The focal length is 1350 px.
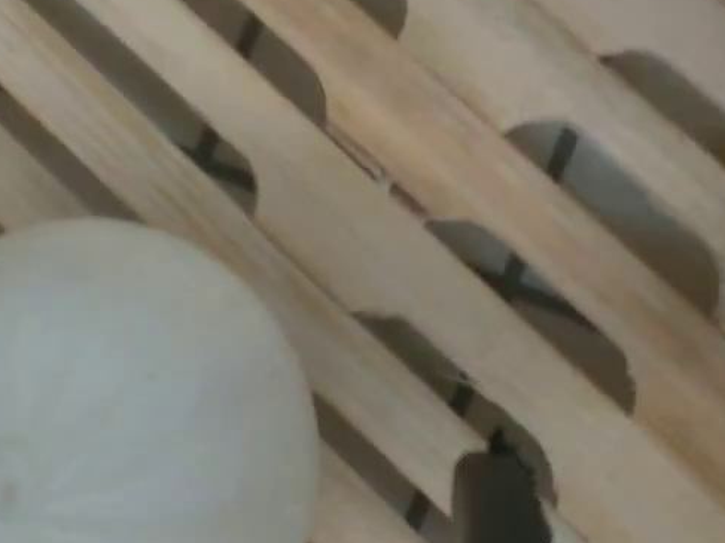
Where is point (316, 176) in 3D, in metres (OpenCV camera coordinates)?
(-0.006, -0.012, 0.168)

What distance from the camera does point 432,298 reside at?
0.166 meters

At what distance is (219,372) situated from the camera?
0.143 meters

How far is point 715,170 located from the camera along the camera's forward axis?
0.534 feet

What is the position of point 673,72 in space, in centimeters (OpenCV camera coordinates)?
(3.6, -2.4, 16.3)

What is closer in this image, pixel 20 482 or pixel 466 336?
pixel 20 482

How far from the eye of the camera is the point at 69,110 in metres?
0.175

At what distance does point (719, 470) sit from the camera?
0.164 metres

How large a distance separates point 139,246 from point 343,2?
43 mm

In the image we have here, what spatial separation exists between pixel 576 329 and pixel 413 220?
24mm

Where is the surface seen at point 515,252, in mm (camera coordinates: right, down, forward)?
(18, -2, 166)

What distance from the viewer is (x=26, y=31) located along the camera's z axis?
176mm

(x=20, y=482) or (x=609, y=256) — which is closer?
(x=20, y=482)

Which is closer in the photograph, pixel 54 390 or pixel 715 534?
pixel 54 390

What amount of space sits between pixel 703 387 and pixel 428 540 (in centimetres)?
3.7

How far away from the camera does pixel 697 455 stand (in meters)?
0.164

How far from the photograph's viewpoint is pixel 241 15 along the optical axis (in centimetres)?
17.3

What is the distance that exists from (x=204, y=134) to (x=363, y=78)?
23 millimetres

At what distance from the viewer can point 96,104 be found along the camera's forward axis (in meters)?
0.175

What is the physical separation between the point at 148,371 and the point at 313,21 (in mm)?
53
